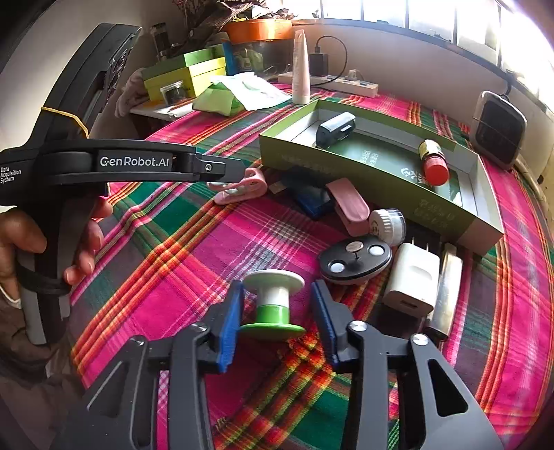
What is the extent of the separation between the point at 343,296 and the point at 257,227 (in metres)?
0.081

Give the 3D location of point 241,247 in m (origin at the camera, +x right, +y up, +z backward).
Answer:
(-0.024, -0.011, -0.153)

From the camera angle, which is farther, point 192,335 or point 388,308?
point 388,308

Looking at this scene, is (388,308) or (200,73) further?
(200,73)

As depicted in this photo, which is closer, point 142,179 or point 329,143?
point 142,179

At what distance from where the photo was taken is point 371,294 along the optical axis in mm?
122

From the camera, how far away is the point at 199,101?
31.3 centimetres

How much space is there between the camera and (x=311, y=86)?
0.428 metres

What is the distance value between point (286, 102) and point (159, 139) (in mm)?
239

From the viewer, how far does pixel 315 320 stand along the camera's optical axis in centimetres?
9.8

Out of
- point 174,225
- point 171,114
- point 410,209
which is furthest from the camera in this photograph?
point 171,114

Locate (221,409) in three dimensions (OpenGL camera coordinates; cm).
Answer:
(-3.0, -9.7, -8.4)

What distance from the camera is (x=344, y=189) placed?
0.498 ft

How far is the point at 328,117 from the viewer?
0.268m

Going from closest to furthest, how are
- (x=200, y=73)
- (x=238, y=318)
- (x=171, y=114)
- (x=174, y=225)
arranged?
1. (x=238, y=318)
2. (x=174, y=225)
3. (x=171, y=114)
4. (x=200, y=73)

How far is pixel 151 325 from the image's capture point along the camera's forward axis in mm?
117

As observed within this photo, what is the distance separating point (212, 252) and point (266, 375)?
3.65 inches

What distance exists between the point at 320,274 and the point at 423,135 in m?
0.231

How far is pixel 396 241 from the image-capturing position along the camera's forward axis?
0.127m

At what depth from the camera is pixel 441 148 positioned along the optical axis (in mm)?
197

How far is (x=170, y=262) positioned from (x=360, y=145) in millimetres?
237

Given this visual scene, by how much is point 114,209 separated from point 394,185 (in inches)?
11.19

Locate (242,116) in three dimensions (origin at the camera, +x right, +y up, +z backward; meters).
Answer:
(-0.054, 0.194, -0.317)
